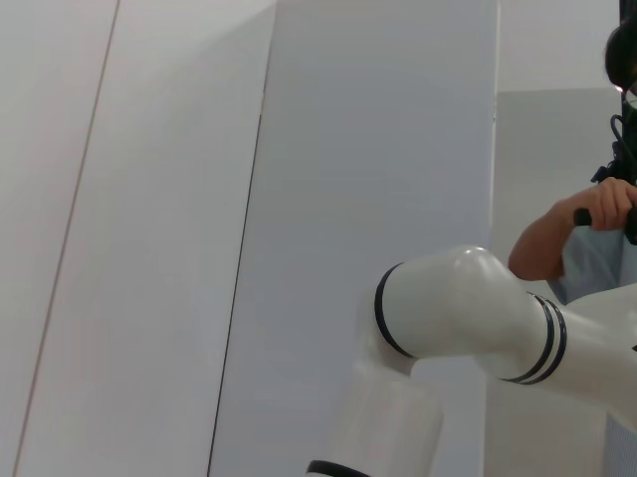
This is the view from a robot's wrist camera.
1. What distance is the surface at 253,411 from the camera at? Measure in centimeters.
87.6 cm.
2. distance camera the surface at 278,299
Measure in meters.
0.921 m.
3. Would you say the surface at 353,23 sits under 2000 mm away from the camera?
Yes.
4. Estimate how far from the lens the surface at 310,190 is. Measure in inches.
38.0 in.
